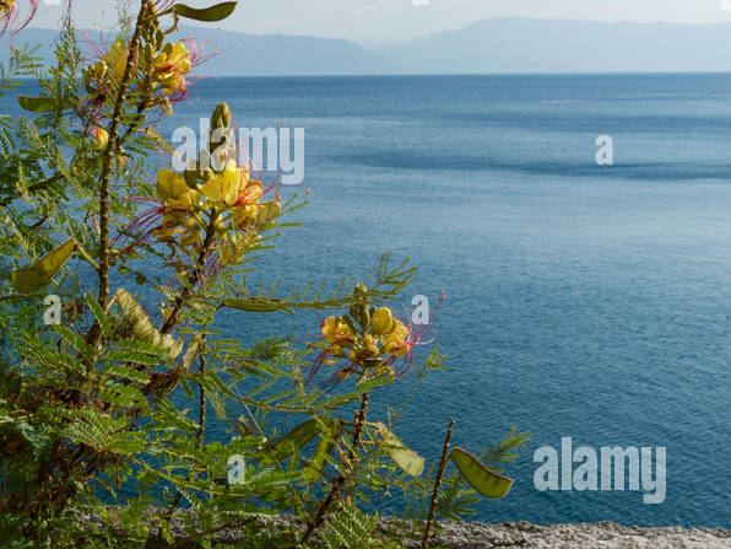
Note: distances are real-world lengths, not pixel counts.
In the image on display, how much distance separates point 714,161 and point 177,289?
41115 mm

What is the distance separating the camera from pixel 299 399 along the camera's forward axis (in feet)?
3.32

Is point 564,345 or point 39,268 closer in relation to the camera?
point 39,268

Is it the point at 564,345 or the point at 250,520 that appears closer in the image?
the point at 250,520

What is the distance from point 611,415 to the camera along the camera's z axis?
12772 mm

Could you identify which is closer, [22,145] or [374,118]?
[22,145]

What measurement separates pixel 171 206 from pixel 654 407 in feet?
43.8

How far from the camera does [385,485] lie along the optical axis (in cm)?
135

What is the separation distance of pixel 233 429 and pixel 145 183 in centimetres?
31

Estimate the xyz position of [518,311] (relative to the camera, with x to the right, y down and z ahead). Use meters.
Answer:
(2.58, 0.61, 16.57)

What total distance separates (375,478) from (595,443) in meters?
11.0

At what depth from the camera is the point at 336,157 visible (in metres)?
37.7

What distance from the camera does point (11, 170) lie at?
4.30 feet

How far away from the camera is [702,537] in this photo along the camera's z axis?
1992 millimetres

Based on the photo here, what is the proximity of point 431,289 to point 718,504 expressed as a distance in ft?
25.0

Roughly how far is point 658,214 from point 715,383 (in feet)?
42.9

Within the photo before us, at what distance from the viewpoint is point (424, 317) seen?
1480 mm

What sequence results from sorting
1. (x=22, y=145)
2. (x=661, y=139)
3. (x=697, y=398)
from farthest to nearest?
(x=661, y=139) > (x=697, y=398) > (x=22, y=145)

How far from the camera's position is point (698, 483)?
453 inches

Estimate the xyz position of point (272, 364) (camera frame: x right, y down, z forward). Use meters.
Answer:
(-0.10, 0.09, 0.98)

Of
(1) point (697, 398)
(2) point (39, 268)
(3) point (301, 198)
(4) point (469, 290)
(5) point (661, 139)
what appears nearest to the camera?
(2) point (39, 268)

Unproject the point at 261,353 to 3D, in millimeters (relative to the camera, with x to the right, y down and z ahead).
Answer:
(-108, 80, 952)

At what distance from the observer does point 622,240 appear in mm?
23125
